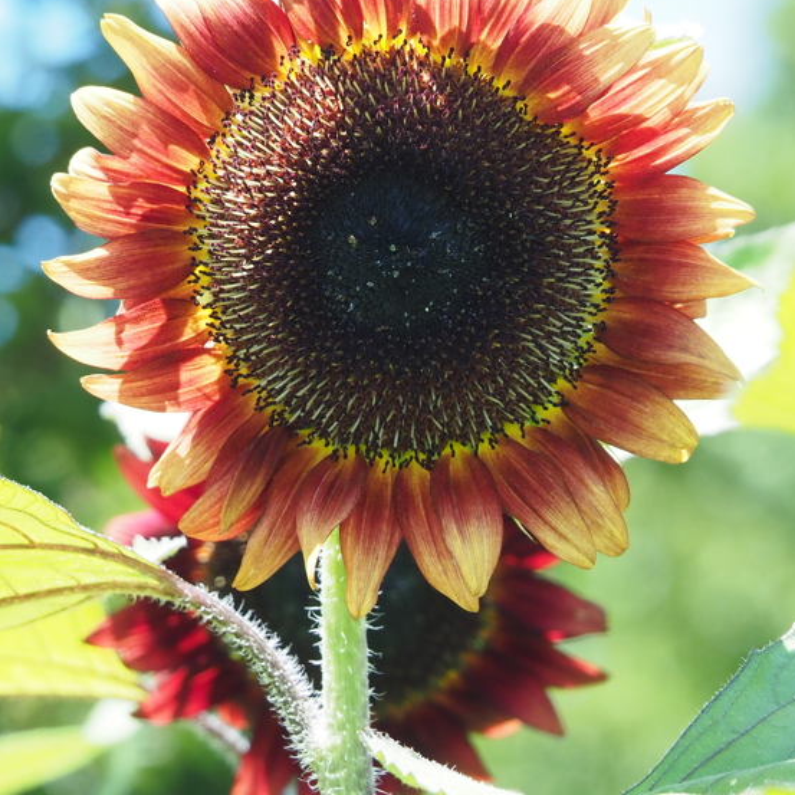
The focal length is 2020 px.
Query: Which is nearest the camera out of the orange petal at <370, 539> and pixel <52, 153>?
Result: The orange petal at <370, 539>, by the look of it.
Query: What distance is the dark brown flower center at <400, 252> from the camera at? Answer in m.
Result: 0.473 m.
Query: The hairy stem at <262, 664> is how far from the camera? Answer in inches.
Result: I'd say 17.3 in.
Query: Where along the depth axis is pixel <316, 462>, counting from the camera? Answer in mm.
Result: Estimated at 462 mm.
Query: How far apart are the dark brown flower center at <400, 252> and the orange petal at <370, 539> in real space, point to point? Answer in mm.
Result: The distance is about 70 mm.
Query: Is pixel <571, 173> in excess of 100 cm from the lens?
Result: No.
